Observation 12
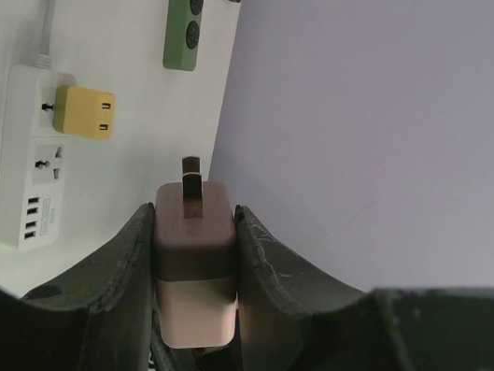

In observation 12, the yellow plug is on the left.
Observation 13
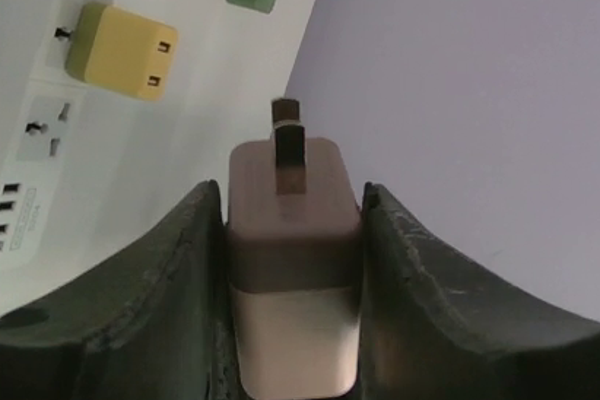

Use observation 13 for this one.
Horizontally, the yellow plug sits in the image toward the left.
